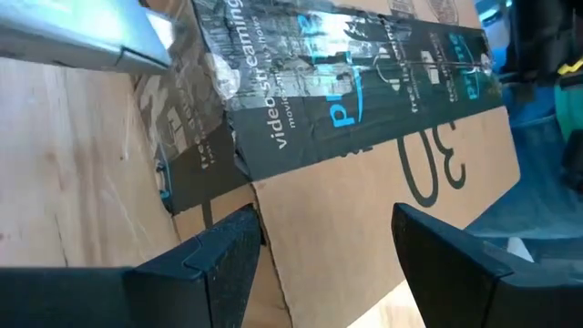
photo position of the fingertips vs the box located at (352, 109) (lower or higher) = Lower
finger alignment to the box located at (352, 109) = Right by 16 millimetres; up by 34 millimetres
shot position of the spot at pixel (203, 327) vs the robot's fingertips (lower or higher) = Lower
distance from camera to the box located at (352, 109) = 133 millimetres
